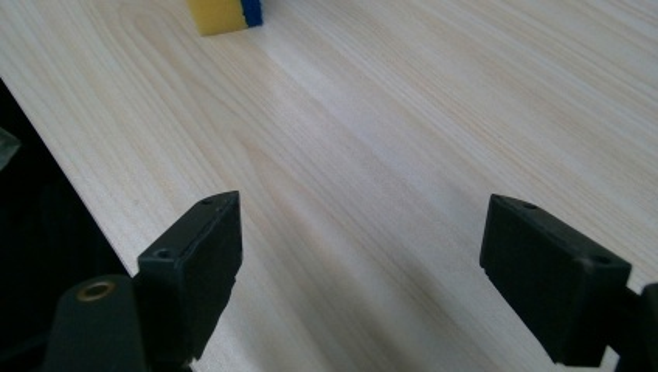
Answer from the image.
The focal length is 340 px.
[request] How far from the camera would you say the surface at (402, 93) is? Use a full sentence.
[reply] The range from the camera to the surface at (402, 93) is 6.3 inches.
[request] Is the surface at (435, 44) further away from the camera than the surface at (387, 321)? Return a boolean.
[reply] true
[request] Check which of the surface at (353, 28) and the surface at (204, 138) is farther from the camera. Use a full sentence.
[reply] Given the surface at (353, 28) and the surface at (204, 138), the farther one from the lens is the surface at (353, 28).
